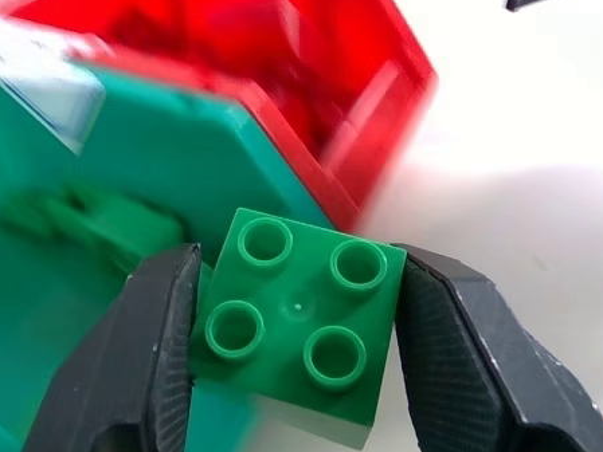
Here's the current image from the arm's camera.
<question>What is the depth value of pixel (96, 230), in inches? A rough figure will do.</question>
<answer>About 8 inches.</answer>
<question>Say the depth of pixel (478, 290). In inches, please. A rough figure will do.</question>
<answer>I'd estimate 3 inches.</answer>
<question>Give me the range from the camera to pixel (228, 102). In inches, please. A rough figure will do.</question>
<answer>The camera is 6 inches from pixel (228, 102).</answer>
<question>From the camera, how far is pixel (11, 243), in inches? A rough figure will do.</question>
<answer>Depth: 8 inches.</answer>
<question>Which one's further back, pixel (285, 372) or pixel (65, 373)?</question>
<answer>Pixel (285, 372) is farther.</answer>
